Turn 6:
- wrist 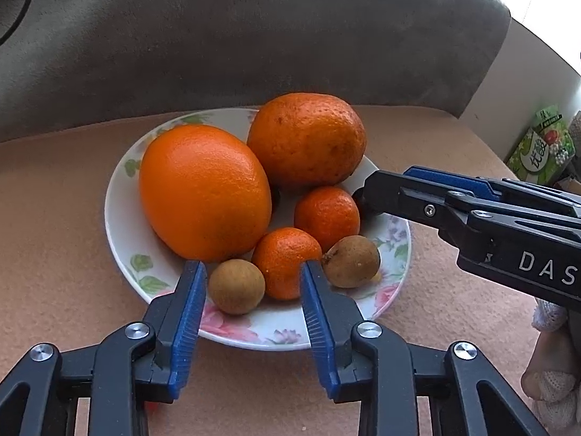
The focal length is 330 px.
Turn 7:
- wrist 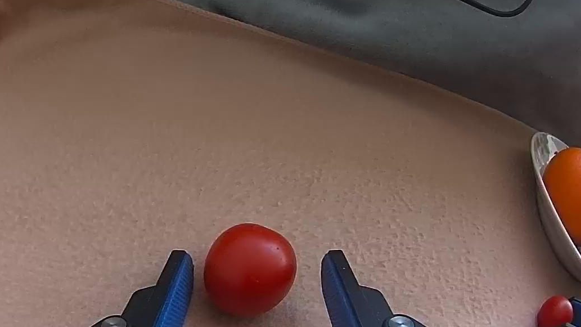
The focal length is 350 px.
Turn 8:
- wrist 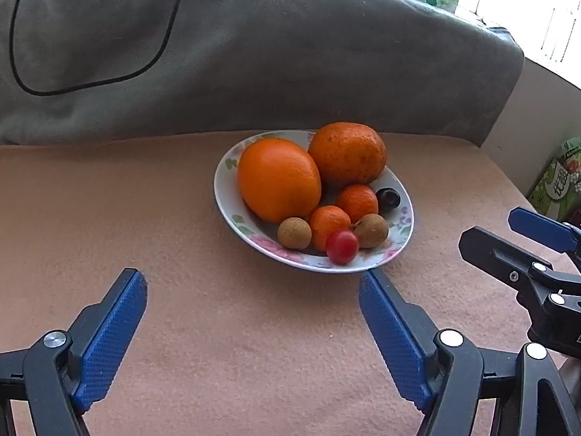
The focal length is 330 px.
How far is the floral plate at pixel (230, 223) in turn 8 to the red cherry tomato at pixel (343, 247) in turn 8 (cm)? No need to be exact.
Just about 8 centimetres.
